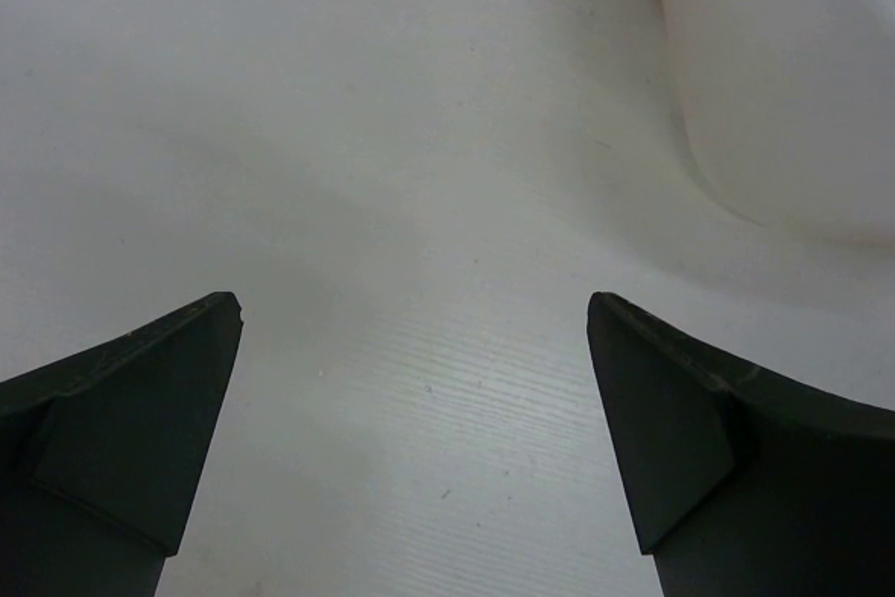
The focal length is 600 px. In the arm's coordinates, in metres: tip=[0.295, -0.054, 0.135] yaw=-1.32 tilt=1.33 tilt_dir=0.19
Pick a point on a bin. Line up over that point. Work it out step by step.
Bin: pixel (806, 67)
Going straight down, the gripper lands at: (360, 396)
Error right in the picture: about 0.190 m
Error up in the picture: about 0.141 m
Picture right, in the arm's axes = (cos(yaw), sin(yaw)) = (cos(-1.32), sin(-1.32)) = (0.248, -0.969)
Picture up, in the arm's axes = (-sin(yaw), cos(yaw)) = (0.969, 0.248)
Move = error right * picture right + error up * picture up = 0.190 * (0.248, -0.969) + 0.141 * (0.969, 0.248) = (0.184, -0.149) m
Target = tip + move = (0.295, -0.054) + (0.184, -0.149) = (0.479, -0.203) m
Distance to move = sqrt(0.184^2 + (-0.149)^2) = 0.237 m
Lined up before the move (within 0.02 m)? 0.237 >= 0.02, so no
